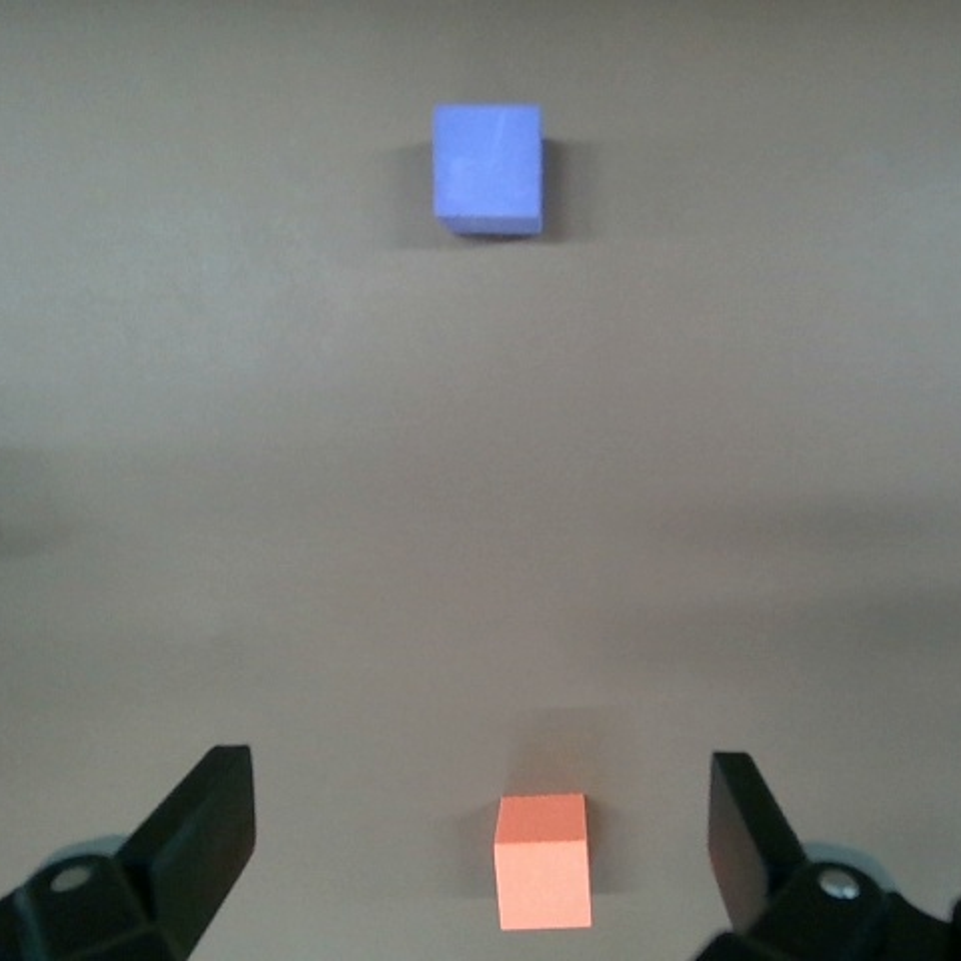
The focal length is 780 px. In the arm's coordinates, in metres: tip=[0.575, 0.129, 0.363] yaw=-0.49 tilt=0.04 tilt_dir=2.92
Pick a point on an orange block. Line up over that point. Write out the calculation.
Orange block: at (541, 835)
Going straight down, the gripper lands at: (540, 503)
Offset right in the image: about -0.001 m
Offset up in the image: about -0.217 m
Image right, in the arm's axes = (cos(yaw), sin(yaw)) = (cos(-0.49), sin(-0.49)) = (0.882, -0.471)
Image up, in the arm's axes = (-sin(yaw), cos(yaw)) = (0.471, 0.882)
Move = offset right * image right + offset up * image up = -0.001 * (0.882, -0.471) + (-0.217) * (0.471, 0.882) = (-0.103, -0.191) m
Goal = tip + move = (0.575, 0.129) + (-0.103, -0.191) = (0.472, -0.062) m
Length of the move = sqrt((-0.103)^2 + (-0.191)^2) = 0.217 m
Already lined up (within 0.02 m)? 0.217 >= 0.02, so no
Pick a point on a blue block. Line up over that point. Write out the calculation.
Blue block: at (487, 145)
Going straight down, the gripper lands at: (540, 503)
Offset right in the image: about -0.024 m
Offset up in the image: about 0.213 m
Image right, in the arm's axes = (cos(yaw), sin(yaw)) = (cos(-0.49), sin(-0.49)) = (0.882, -0.471)
Image up, in the arm's axes = (-sin(yaw), cos(yaw)) = (0.471, 0.882)
Move = offset right * image right + offset up * image up = -0.024 * (0.882, -0.471) + 0.213 * (0.471, 0.882) = (0.079, 0.199) m
Goal = tip + move = (0.575, 0.129) + (0.079, 0.199) = (0.654, 0.328) m
Length of the move = sqrt(0.079^2 + 0.199^2) = 0.214 m
Already lined up (within 0.02 m)? 0.214 >= 0.02, so no
